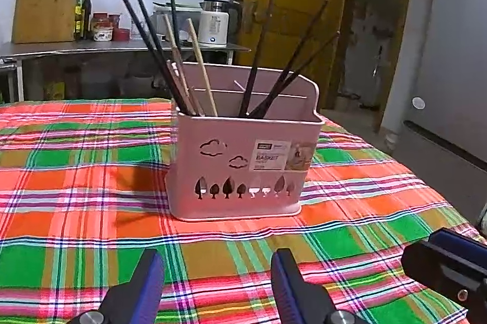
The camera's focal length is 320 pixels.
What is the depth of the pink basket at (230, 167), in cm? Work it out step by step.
Physical size ~ 14.3 cm
Edge pixels: (171, 138), (312, 154)
Size in pixels = sqrt((312 - 171)**2 + (154 - 138)**2) = 142 px
Depth = focal length * physical size / size in pixels = 320 * 14.3 / 142 = 32.2 cm
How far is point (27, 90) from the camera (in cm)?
136.1
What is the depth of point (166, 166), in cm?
41.0
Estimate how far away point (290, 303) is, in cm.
9.0
